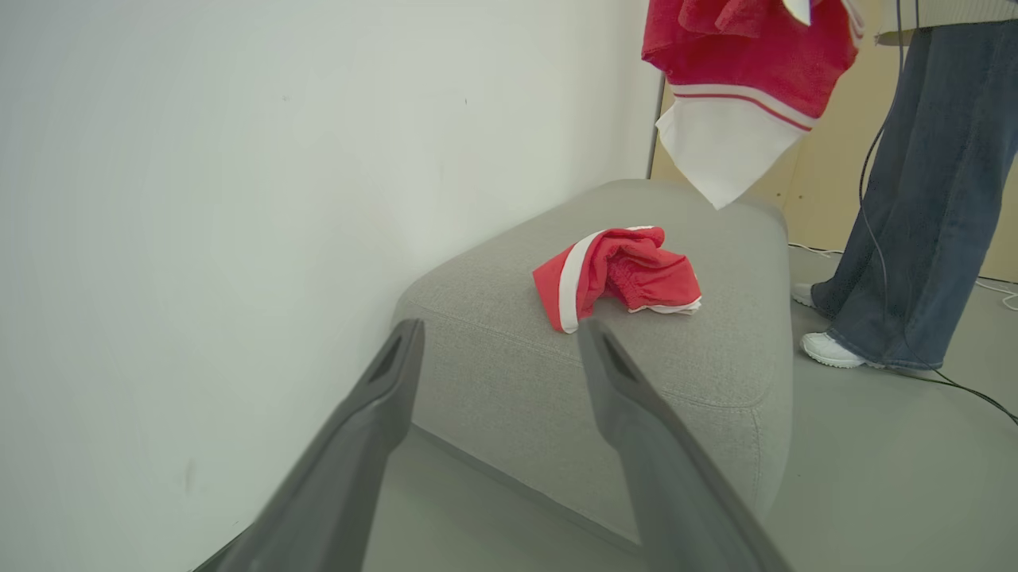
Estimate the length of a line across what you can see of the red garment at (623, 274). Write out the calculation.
Actual size ~ 18.4 cm
Edges: (537, 289), (691, 264)
Size in the image = sqrt((691 - 537)**2 + (289 - 264)**2) = 156 px
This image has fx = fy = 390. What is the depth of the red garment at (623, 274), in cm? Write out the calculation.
Depth = focal length * actual size / size in the image = 390 * 18.4 / 156 = 46.0 cm
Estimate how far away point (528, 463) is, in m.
0.52
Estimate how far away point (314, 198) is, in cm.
51.4
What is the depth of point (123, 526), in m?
0.41
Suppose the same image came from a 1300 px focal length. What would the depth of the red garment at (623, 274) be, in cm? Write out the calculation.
Depth = focal length * actual size / size in the image = 1300 * 18.4 / 156 = 153.3 cm
